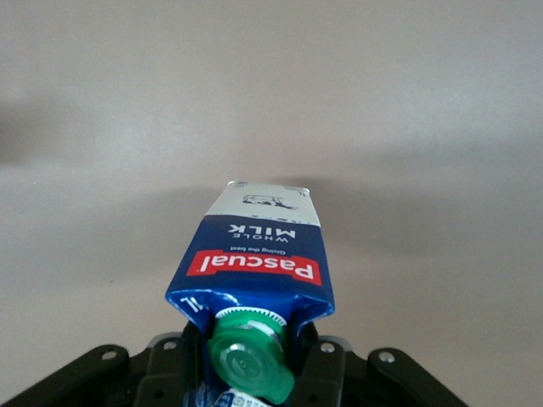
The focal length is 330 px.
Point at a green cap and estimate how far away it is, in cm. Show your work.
Location: (243, 347)
Edge pixels: (212, 335), (285, 365)
Apparent size = √((285 - 212)² + (365 - 335)²) = 79 px
Actual size ≈ 2.9 cm
Distance from the camera = focal length · actual size / apparent size = 330 · 2.9 / 79 = 12.1 cm
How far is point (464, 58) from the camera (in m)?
0.411
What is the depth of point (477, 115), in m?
0.424
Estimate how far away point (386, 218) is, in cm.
44.6
